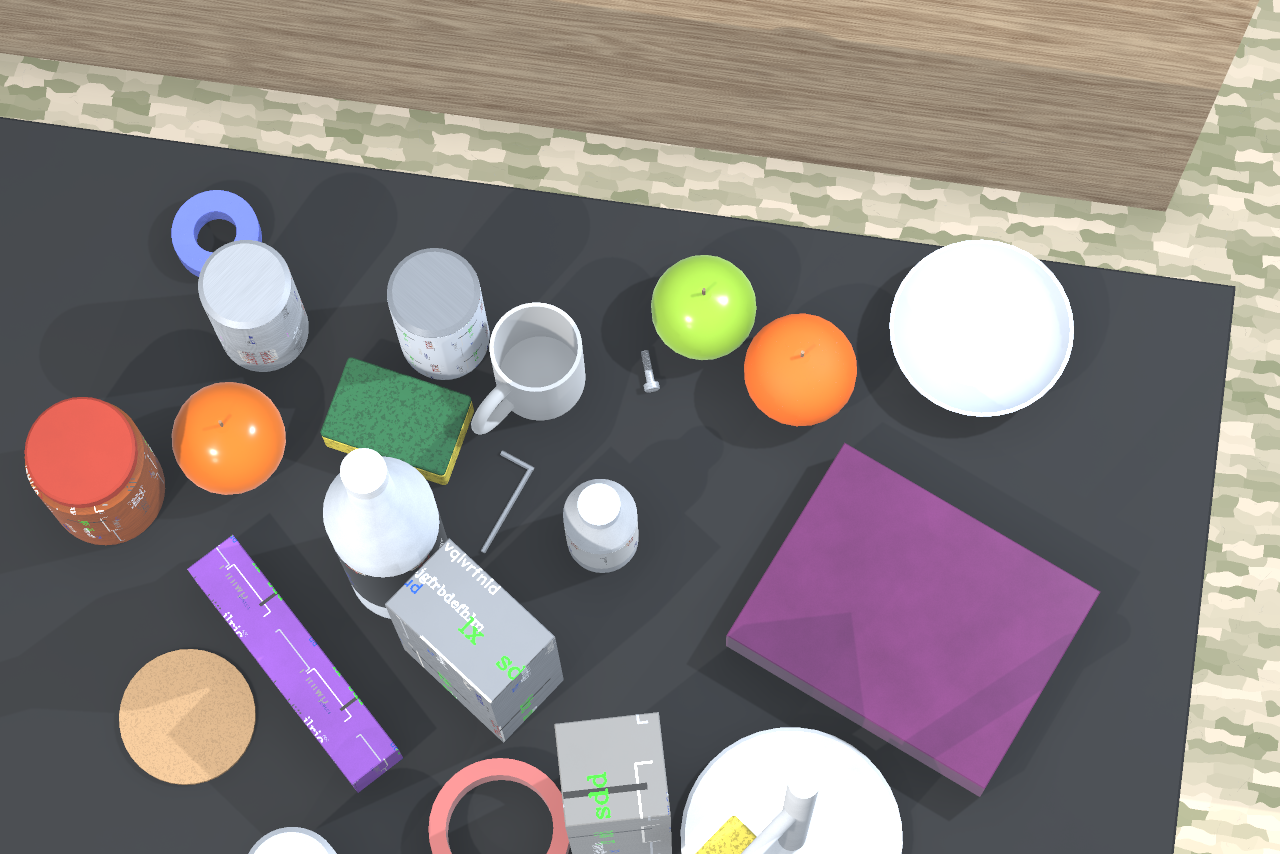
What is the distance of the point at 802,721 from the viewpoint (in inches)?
95.41

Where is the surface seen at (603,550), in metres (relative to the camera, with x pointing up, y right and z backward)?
(-0.087, -0.026, -2.380)

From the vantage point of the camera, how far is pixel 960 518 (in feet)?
7.931

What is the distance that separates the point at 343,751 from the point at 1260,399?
115.1 cm

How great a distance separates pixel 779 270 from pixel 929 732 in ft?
1.210

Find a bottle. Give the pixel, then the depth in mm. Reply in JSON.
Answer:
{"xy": [381, 524], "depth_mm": 2229}

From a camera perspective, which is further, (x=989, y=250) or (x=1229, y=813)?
(x=1229, y=813)

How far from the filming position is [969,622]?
2399 mm

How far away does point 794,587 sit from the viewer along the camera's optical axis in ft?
7.896

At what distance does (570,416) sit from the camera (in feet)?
8.142

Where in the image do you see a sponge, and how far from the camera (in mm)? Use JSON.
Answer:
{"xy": [398, 418], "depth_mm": 2446}

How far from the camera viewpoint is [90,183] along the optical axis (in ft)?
8.306

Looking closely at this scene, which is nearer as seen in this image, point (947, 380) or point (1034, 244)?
point (947, 380)

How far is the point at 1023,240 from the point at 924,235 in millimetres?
94

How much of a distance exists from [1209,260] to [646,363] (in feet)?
2.986

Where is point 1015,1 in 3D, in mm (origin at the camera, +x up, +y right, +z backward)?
(349, 308, -2773)

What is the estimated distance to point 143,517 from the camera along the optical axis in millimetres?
2432

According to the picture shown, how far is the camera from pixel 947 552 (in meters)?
2.411
